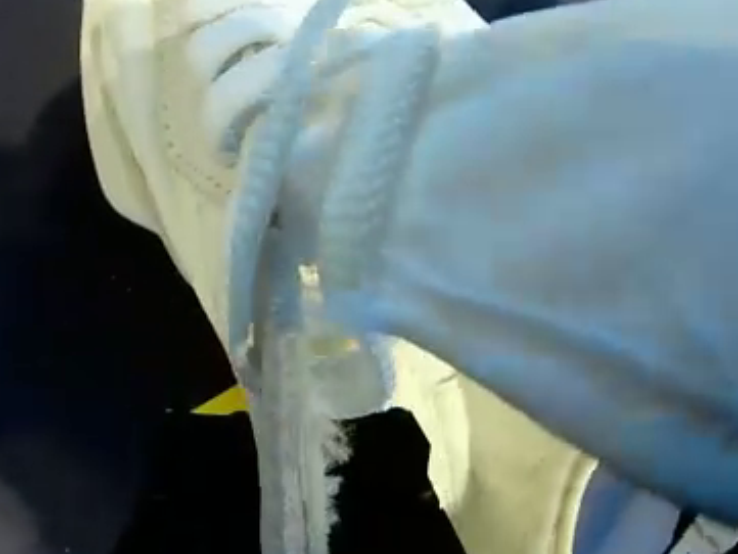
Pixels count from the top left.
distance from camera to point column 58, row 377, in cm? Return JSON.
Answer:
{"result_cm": 11.8}
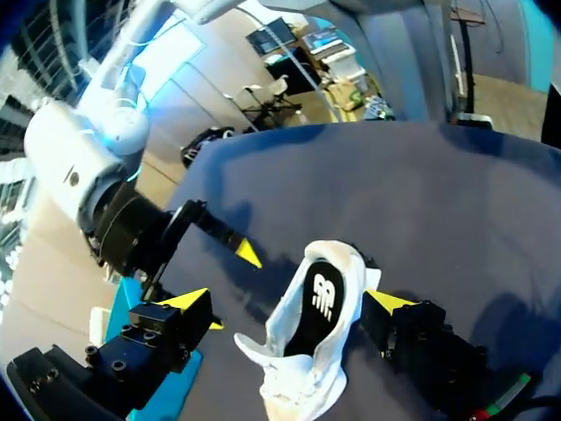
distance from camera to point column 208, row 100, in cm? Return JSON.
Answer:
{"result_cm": 190.4}
